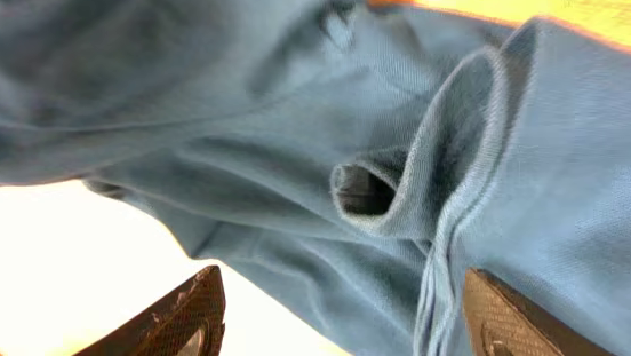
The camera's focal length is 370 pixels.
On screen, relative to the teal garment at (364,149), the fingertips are lower.
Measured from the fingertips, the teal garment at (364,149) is 0.110 m away.
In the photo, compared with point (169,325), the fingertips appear higher.
